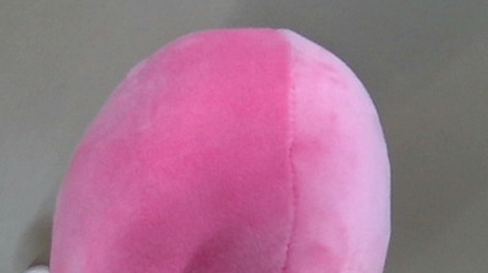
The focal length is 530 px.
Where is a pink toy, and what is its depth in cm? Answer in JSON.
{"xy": [223, 207], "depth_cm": 16.1}
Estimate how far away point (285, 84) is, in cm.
17.3
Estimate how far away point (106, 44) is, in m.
0.414
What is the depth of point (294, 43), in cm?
18.8
